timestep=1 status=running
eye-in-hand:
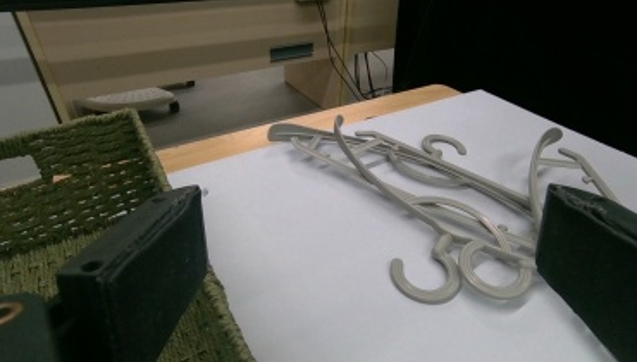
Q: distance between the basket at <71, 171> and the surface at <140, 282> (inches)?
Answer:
~13.4in.
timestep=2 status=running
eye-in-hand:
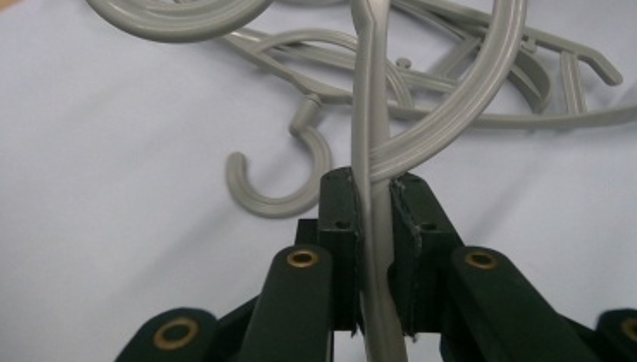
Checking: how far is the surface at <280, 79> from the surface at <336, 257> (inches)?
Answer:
~8.3in.
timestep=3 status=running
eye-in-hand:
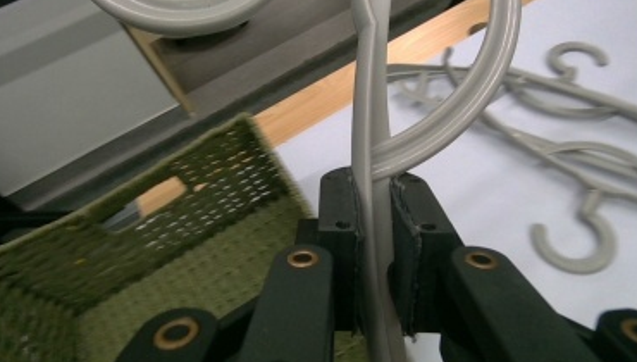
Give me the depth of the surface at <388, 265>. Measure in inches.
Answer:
~3.4in.
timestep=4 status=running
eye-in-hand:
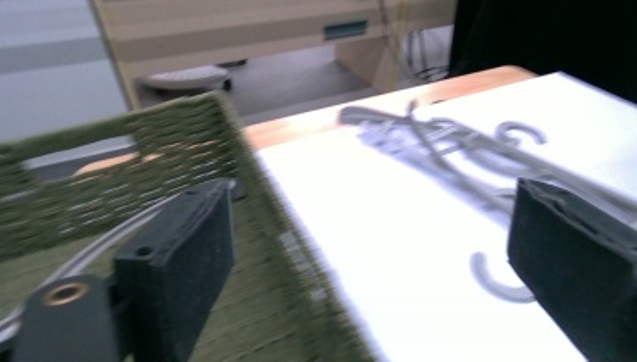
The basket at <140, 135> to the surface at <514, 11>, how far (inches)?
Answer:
~52.6in.
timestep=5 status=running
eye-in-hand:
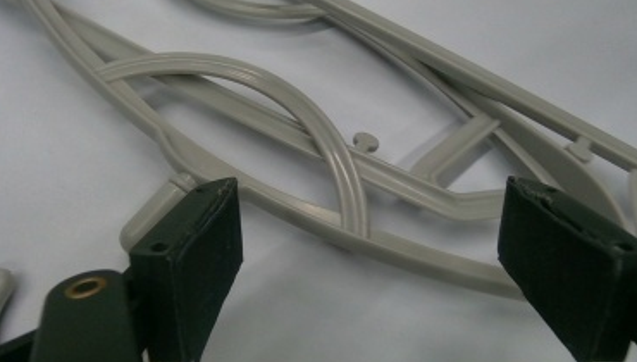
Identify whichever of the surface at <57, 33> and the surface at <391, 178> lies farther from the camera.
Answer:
The surface at <57, 33>.
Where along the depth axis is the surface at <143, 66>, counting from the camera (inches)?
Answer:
~6.1in.
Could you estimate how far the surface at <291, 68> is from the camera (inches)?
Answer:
~7.1in.
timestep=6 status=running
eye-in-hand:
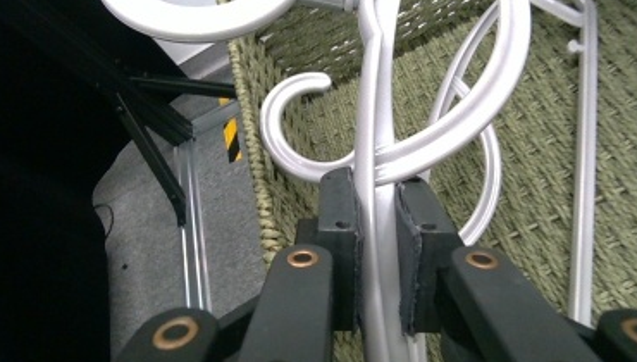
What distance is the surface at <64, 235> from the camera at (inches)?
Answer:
~42.6in.
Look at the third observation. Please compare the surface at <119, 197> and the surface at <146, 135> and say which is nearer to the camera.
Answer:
The surface at <119, 197>.
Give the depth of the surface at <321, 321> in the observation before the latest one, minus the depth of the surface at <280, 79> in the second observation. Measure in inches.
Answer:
-5.7in.
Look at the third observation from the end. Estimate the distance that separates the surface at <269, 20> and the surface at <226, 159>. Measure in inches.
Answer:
~47.3in.
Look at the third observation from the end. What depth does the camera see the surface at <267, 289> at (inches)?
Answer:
~12.4in.
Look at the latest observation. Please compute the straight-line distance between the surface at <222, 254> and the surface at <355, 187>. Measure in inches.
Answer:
~40.0in.
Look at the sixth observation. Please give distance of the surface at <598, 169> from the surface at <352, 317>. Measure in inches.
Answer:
~8.3in.
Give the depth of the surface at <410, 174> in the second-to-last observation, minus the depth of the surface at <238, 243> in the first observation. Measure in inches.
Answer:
-9.5in.
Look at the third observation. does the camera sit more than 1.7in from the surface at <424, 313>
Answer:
Yes.
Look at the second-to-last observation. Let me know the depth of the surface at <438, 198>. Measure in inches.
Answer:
~5.3in.
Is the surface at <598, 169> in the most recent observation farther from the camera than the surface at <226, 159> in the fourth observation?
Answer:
No.
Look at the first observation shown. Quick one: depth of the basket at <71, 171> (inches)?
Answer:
~13.6in.
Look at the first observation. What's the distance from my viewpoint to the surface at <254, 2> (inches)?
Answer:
~56.8in.
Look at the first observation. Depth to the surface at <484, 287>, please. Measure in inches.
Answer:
~12.8in.
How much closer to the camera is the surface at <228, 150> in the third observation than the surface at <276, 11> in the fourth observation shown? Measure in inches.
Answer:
41.9in.
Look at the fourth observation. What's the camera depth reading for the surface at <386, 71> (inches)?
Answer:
~72.1in.
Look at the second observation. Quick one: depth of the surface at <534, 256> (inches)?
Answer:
~7.6in.
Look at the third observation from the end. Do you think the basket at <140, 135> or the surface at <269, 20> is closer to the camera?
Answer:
The basket at <140, 135>.
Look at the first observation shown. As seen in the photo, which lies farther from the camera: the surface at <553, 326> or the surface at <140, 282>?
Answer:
The surface at <553, 326>.
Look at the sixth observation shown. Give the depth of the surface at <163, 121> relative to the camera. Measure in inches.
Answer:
~48.0in.
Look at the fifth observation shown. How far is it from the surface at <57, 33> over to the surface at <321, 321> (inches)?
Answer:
~6.4in.
